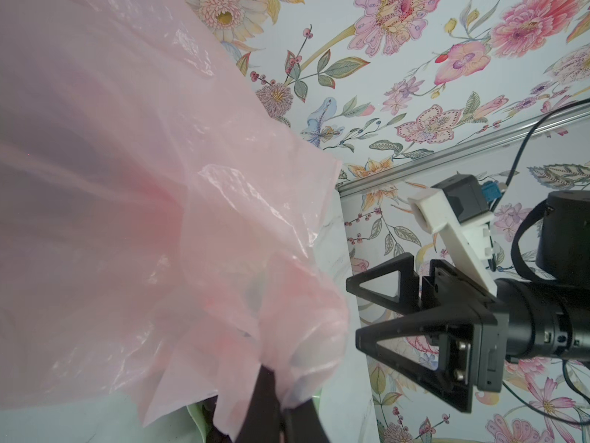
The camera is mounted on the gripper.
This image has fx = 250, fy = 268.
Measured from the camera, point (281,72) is 0.474m away.
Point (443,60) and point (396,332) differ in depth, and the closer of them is point (396,332).
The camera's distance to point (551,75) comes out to 0.556m.
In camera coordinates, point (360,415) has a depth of 0.596m.
